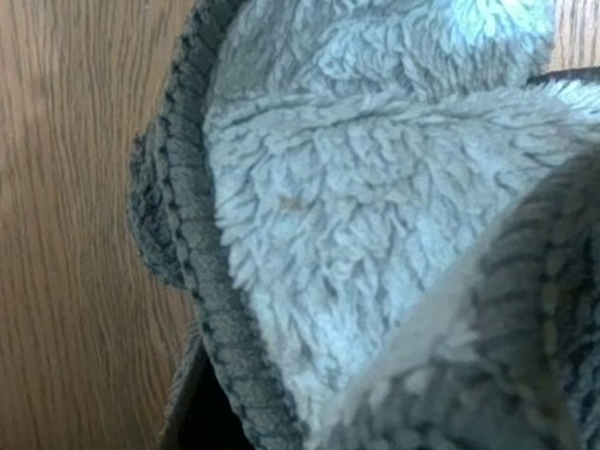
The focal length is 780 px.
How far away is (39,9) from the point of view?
0.429 meters

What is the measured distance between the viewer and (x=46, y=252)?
0.481 meters

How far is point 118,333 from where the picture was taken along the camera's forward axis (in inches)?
19.71

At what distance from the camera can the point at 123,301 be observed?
49.3cm

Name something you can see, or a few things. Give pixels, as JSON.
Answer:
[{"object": "fluffy grey cloth", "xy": [383, 60]}]

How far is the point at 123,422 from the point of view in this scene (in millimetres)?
526

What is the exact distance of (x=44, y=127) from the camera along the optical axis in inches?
17.83

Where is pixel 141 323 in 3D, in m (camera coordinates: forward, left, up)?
(0.498, 0.100, -0.062)

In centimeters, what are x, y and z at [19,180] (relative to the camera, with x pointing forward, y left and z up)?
(46.5, 16.5, 2.7)

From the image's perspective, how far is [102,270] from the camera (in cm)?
48.5

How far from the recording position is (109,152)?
458 millimetres
